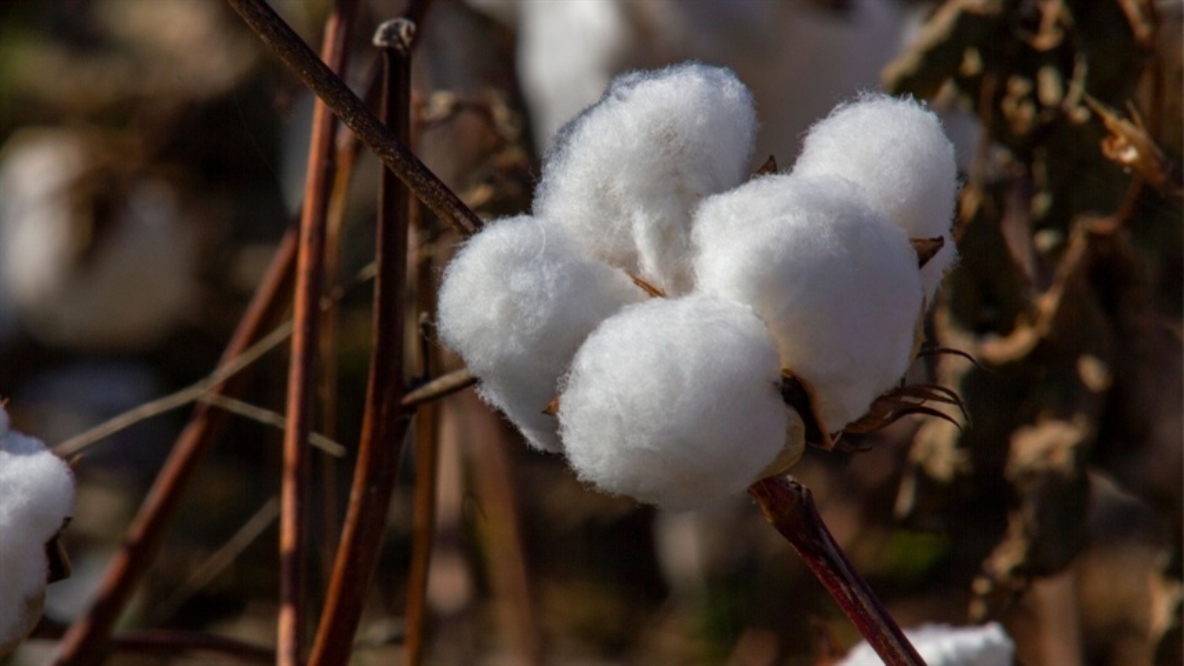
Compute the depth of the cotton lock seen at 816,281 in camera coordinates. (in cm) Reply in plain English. The estimated depth of the cotton lock seen at 816,281 from the camera is 36.1 cm.
